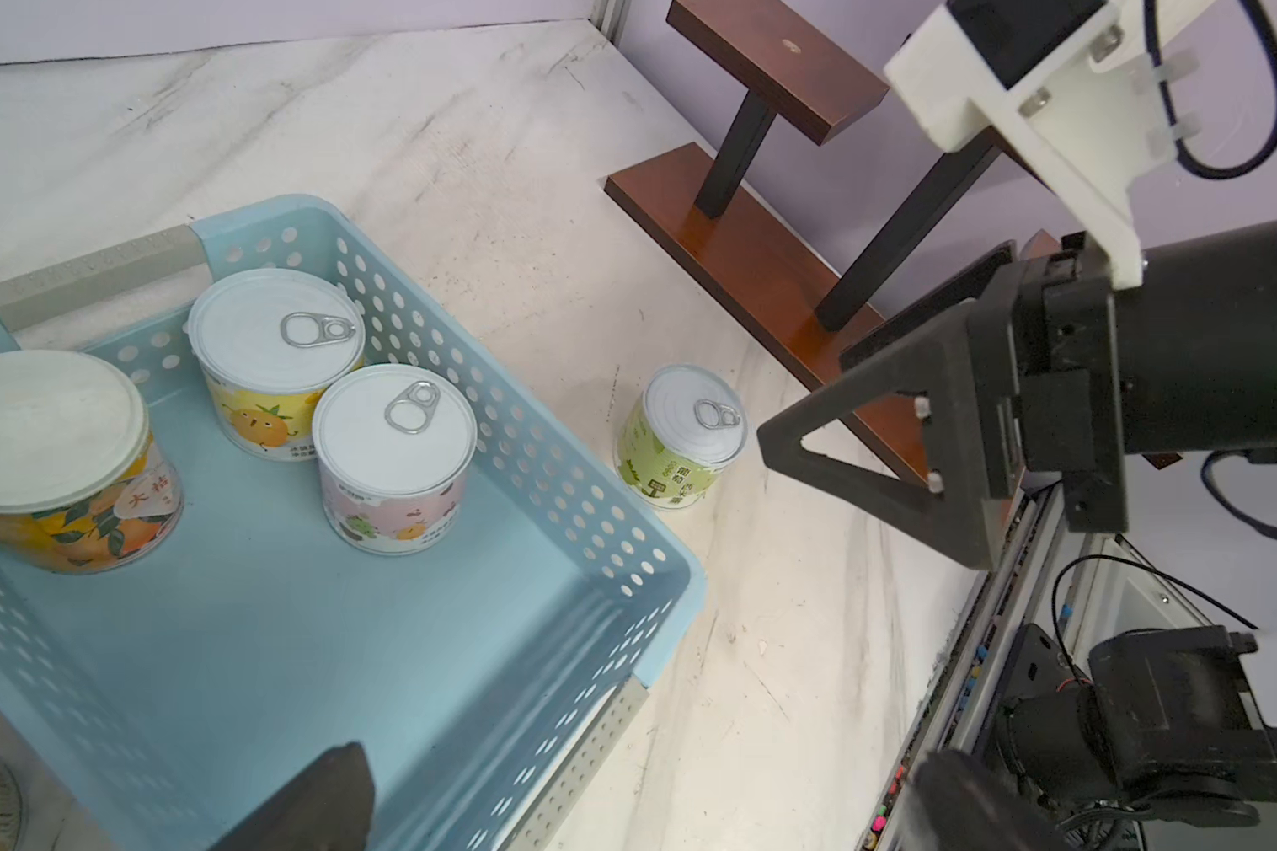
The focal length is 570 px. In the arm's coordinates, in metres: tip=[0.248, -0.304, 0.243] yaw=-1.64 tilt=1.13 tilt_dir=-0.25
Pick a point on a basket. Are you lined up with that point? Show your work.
Basket: pixel (178, 675)
Spot straight below the gripper: (509, 842)
Offset right in the picture ≈ -0.144 m
Offset up in the picture ≈ 0.060 m
Picture right, in the arm's axes = (cos(yaw), sin(yaw)) = (cos(-1.64), sin(-1.64)) = (-0.069, -0.998)
Picture up, in the arm's axes = (-sin(yaw), cos(yaw)) = (0.998, -0.069)
Move = offset right × picture right + offset up × picture up = -0.144 × (-0.069, -0.998) + 0.060 × (0.998, -0.069) = (0.070, 0.140) m
Goal = tip + move = (0.248, -0.304) + (0.070, 0.140) = (0.318, -0.164) m
Length of the move = √(0.070² + 0.140²) = 0.157 m
Lined up (within 0.02 m)? 0.157 ≥ 0.02, so no
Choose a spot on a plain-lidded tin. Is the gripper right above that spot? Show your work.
Plain-lidded tin: pixel (683, 436)
Spot straight below the gripper: (509, 842)
Offset right in the picture ≈ 0.081 m
Offset up in the picture ≈ 0.205 m
Picture right, in the arm's axes = (cos(yaw), sin(yaw)) = (cos(-1.64), sin(-1.64)) = (-0.069, -0.998)
Picture up, in the arm's axes = (-sin(yaw), cos(yaw)) = (0.998, -0.069)
Move = offset right × picture right + offset up × picture up = 0.081 × (-0.069, -0.998) + 0.205 × (0.998, -0.069) = (0.199, -0.095) m
Goal = tip + move = (0.248, -0.304) + (0.199, -0.095) = (0.447, -0.399) m
Length of the move = √(0.199² + (-0.095)²) = 0.221 m
Lined up (within 0.02 m)? 0.221 ≥ 0.02, so no
